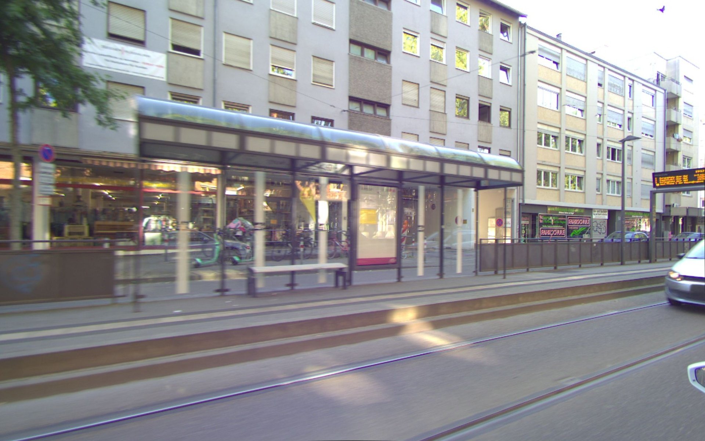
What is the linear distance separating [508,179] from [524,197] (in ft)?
61.0

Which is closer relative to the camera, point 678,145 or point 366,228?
point 366,228

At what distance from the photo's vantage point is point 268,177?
1746cm

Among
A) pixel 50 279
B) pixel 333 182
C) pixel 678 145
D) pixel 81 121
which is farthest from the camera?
pixel 678 145

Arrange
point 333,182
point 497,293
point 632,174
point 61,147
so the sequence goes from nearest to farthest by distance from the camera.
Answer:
1. point 497,293
2. point 61,147
3. point 333,182
4. point 632,174

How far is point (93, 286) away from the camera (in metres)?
5.47

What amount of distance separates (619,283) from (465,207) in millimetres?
14117

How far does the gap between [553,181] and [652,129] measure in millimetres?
16867

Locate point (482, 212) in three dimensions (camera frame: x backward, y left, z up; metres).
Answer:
(-26.80, -9.44, 0.75)

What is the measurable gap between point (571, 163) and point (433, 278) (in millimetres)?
25318

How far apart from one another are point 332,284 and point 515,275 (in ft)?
15.5

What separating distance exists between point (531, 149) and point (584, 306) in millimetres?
21187

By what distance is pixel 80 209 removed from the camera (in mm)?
14395

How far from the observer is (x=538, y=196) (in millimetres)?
25929

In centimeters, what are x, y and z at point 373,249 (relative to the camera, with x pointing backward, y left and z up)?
(-816, -41, -58)

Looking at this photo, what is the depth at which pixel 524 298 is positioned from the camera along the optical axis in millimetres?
6836

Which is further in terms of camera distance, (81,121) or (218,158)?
(81,121)

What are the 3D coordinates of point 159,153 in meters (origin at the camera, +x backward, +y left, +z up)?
(-5.89, 3.19, 1.10)

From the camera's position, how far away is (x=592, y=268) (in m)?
10.6

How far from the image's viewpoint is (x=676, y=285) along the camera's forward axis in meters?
7.50

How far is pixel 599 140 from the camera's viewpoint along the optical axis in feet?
99.1

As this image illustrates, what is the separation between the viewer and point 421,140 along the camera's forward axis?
7.55 meters

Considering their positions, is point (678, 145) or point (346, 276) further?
point (678, 145)
